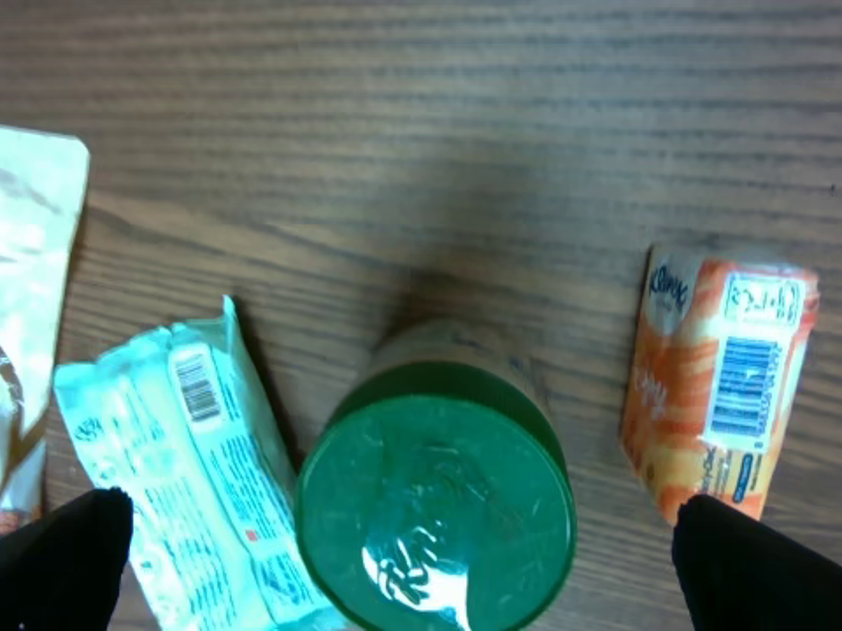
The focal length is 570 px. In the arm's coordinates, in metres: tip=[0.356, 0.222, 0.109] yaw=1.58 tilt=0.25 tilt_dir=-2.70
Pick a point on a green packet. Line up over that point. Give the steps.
Green packet: pixel (162, 405)
Spot straight below the gripper: (419, 452)
Offset right in the image: about -0.101 m
Offset up in the image: about -0.021 m, ignoring height (the point only appears above the landing spot because of the viewpoint)
Image right, in the arm's axes = (cos(yaw), sin(yaw)) = (cos(1.58), sin(1.58)) = (-0.009, 1.000)
Image up, in the arm's axes = (-sin(yaw), cos(yaw)) = (-1.000, -0.009)
Move = offset right * image right + offset up * image up = -0.101 * (-0.009, 1.000) + (-0.021) * (-1.000, -0.009) = (0.022, -0.101) m
New position = tip + move = (0.356, 0.222) + (0.022, -0.101) = (0.378, 0.121) m
Distance to move = sqrt(0.022^2 + (-0.101)^2) = 0.103 m
Lined up already (within 0.02 m)? 0.103 >= 0.02, so no
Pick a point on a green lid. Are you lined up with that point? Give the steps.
Green lid: pixel (435, 505)
Spot straight below the gripper: (419, 452)
Offset right in the image: about 0.004 m
Offset up in the image: about -0.012 m
Image right, in the arm's axes = (cos(yaw), sin(yaw)) = (cos(1.58), sin(1.58)) = (-0.009, 1.000)
Image up, in the arm's axes = (-sin(yaw), cos(yaw)) = (-1.000, -0.009)
Move = offset right * image right + offset up * image up = 0.004 * (-0.009, 1.000) + (-0.012) * (-1.000, -0.009) = (0.012, 0.004) m
New position = tip + move = (0.356, 0.222) + (0.012, 0.004) = (0.368, 0.226) m
Distance to move = sqrt(0.012^2 + 0.004^2) = 0.013 m
Lined up (within 0.02 m)? 0.013 < 0.02, so yes
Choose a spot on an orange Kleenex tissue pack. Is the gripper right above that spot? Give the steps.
Orange Kleenex tissue pack: pixel (732, 300)
Spot straight below the gripper: (419, 452)
Offset right in the image: about 0.075 m
Offset up in the image: about 0.029 m
Image right, in the arm's axes = (cos(yaw), sin(yaw)) = (cos(1.58), sin(1.58)) = (-0.009, 1.000)
Image up, in the arm's axes = (-sin(yaw), cos(yaw)) = (-1.000, -0.009)
Move = offset right * image right + offset up * image up = 0.075 * (-0.009, 1.000) + 0.029 * (-1.000, -0.009) = (-0.030, 0.075) m
New position = tip + move = (0.356, 0.222) + (-0.030, 0.075) = (0.326, 0.297) m
Distance to move = sqrt((-0.030)^2 + 0.075^2) = 0.081 m
Lined up (within 0.02 m)? 0.081 >= 0.02, so no
